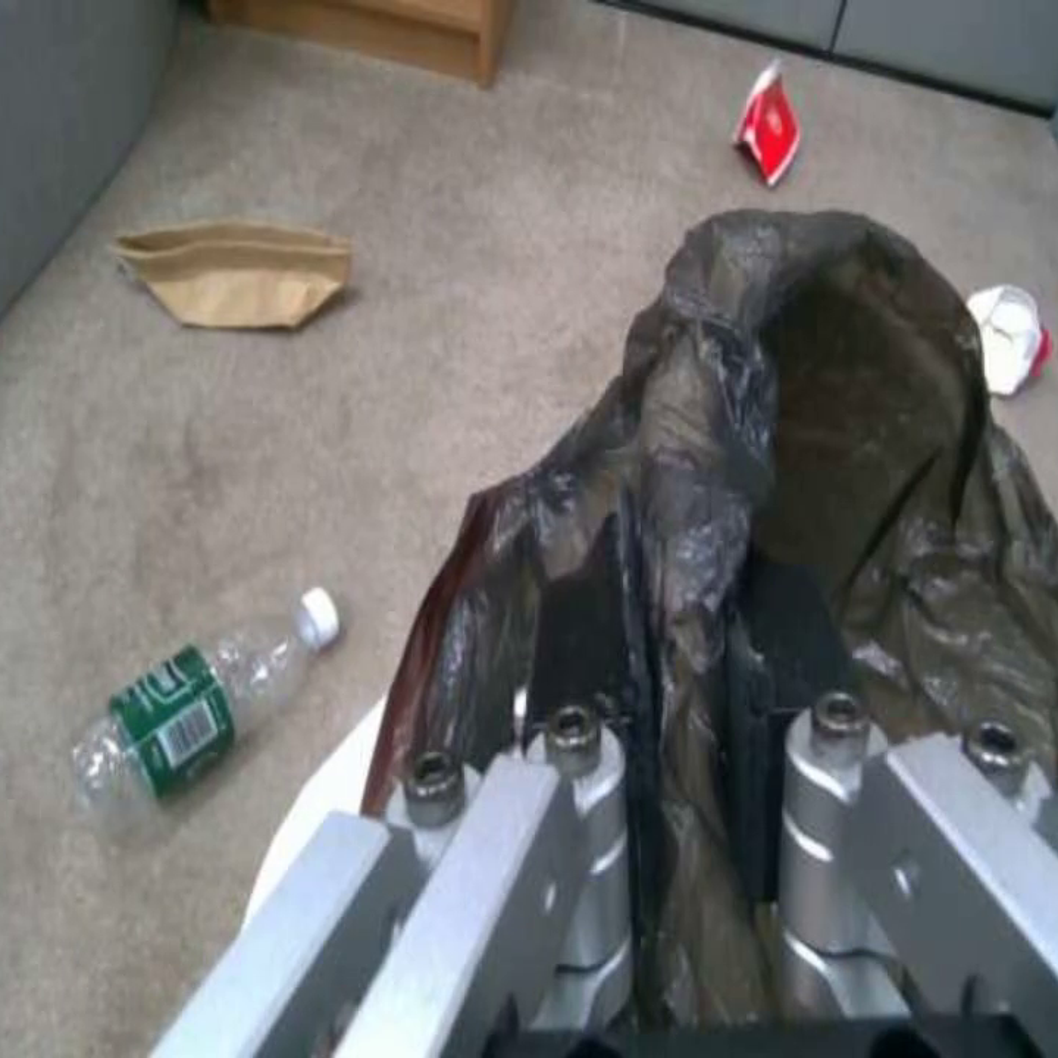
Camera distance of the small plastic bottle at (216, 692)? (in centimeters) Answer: 48.1 cm.
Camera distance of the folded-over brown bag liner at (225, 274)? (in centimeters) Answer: 72.5 cm.
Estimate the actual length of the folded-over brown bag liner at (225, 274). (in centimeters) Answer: 20.4 cm.
